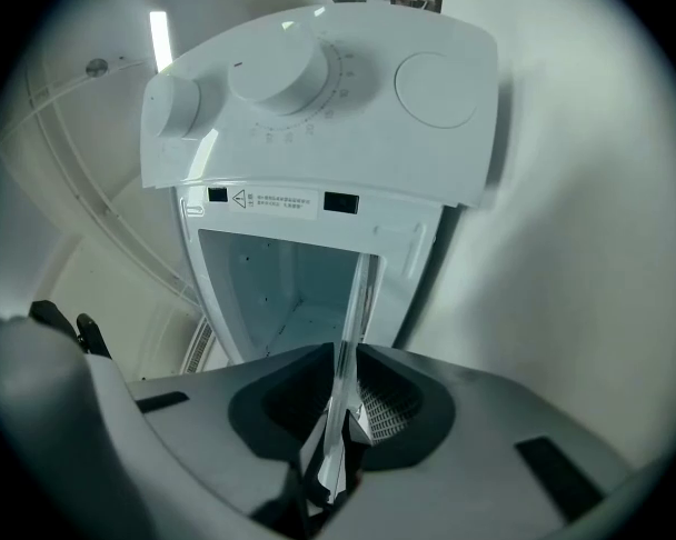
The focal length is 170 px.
depth of the point at [295, 279]
Reply in plain English.

That's 43.4 centimeters.

depth of the point at [420, 233]
Reply in plain English.

That's 9.8 centimeters.

depth of the point at [403, 386]
Reply in plain English.

That's 6.5 centimeters.

depth of the point at [377, 203]
Reply in plain English.

That's 9.5 centimeters.

depth of the point at [414, 202]
Reply in plain English.

That's 9.0 centimeters.

